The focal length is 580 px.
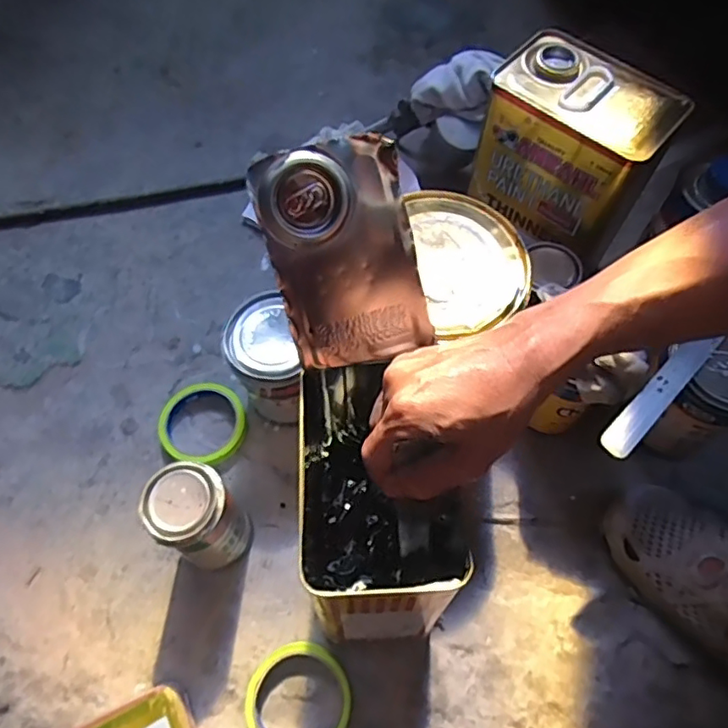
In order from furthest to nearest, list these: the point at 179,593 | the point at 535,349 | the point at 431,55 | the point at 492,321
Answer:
the point at 431,55, the point at 179,593, the point at 492,321, the point at 535,349

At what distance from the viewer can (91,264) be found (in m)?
0.79

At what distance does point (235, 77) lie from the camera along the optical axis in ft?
3.23

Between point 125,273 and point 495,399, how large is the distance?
2.058 ft

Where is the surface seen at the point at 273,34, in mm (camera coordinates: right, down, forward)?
(-163, -592, 1037)

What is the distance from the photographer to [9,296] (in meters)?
0.78

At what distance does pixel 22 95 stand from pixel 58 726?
3.192 ft

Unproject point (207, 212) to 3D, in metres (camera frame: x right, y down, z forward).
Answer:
(-0.230, -0.223, 0.851)

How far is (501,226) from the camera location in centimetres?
52.6

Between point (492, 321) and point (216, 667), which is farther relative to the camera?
point (216, 667)

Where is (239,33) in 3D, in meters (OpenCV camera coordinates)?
(-0.222, -0.591, 1.033)

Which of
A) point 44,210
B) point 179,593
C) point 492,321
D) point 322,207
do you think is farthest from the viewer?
point 44,210

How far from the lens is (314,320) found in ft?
1.33

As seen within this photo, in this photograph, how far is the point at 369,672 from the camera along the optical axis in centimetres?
54.8

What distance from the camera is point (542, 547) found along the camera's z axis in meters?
0.61

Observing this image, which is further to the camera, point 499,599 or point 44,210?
point 44,210

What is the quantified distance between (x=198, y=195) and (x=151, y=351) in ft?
0.88

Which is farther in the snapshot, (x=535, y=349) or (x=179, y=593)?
(x=179, y=593)

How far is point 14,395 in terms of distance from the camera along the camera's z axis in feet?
2.31

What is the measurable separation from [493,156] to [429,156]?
245 millimetres

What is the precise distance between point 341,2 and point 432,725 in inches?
45.74

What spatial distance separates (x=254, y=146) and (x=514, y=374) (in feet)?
2.30

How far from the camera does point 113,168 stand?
34.88 inches
